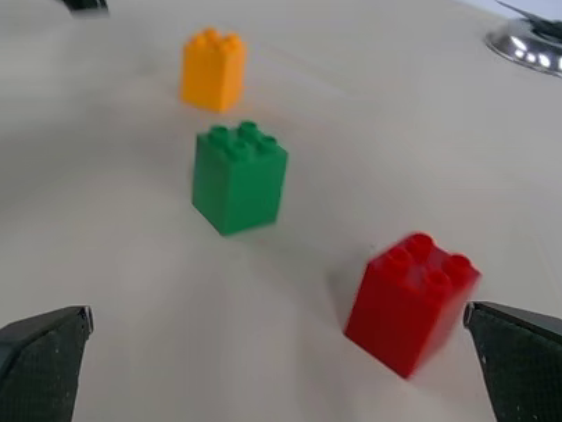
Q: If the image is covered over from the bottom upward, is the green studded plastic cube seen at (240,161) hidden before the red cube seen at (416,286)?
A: No.
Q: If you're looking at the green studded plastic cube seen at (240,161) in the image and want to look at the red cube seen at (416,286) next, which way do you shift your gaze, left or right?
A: Right.
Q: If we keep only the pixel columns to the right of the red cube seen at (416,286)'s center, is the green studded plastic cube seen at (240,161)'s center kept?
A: No.
